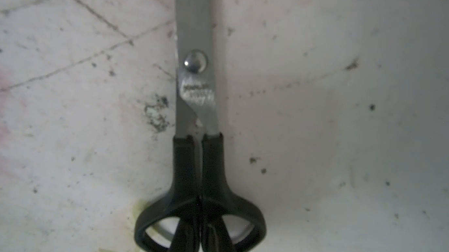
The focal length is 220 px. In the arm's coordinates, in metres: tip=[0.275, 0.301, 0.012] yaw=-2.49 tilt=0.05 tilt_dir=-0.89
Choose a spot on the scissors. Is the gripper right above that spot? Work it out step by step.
Scissors: at (199, 199)
Spot straight below the gripper: (199, 228)
Gap right in the picture: about 0.000 m
Gap up in the picture: about 0.018 m
Picture right, in the arm's axes = (cos(yaw), sin(yaw)) = (cos(-2.49), sin(-2.49)) = (-0.795, -0.606)
Picture up, in the arm's axes = (-sin(yaw), cos(yaw)) = (0.606, -0.795)
Move = gap right * picture right + gap up * picture up = 0.000 * (-0.795, -0.606) + 0.018 * (0.606, -0.795) = (0.011, -0.014) m
Goal = tip + move = (0.275, 0.301) + (0.011, -0.014) = (0.286, 0.287) m
Length of the move = sqrt(0.011^2 + (-0.014)^2) = 0.018 m
Lined up (within 0.02 m)? 0.018 < 0.02, so yes
